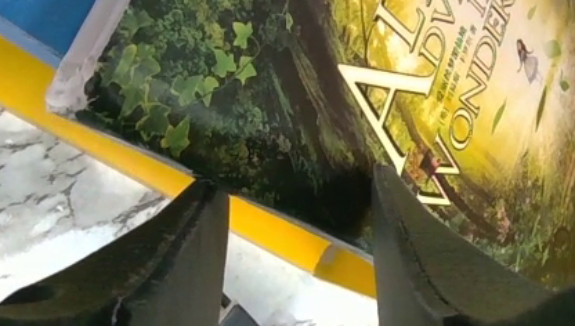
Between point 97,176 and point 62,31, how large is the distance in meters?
0.165

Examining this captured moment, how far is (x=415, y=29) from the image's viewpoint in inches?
6.15

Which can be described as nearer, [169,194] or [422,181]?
[422,181]

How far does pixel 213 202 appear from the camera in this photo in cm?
12.1

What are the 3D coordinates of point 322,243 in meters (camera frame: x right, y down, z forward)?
(0.021, 0.046, 0.347)

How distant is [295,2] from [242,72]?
2.1 cm

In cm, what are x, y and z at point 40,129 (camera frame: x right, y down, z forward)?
(-10.0, -1.4, 24.8)

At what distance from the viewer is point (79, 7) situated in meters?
0.112

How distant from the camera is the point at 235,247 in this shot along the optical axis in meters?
0.322

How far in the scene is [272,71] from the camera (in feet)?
0.428

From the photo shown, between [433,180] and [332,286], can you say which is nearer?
[433,180]

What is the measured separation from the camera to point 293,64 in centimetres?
13.4

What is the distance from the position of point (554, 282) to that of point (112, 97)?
18.3 cm

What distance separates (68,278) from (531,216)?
0.552 feet

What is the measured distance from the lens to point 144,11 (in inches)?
4.36

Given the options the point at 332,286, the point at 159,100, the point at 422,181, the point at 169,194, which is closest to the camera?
the point at 159,100

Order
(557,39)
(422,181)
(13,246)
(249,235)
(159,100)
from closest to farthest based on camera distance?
1. (159,100)
2. (422,181)
3. (557,39)
4. (13,246)
5. (249,235)

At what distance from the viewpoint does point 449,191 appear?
0.175 m

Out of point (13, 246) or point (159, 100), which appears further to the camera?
point (13, 246)

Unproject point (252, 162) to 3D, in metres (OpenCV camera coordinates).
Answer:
(-0.007, 0.000, 0.131)

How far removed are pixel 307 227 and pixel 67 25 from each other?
2.79 inches

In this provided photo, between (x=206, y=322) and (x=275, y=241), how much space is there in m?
0.211

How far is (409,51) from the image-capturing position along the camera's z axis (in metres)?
0.156
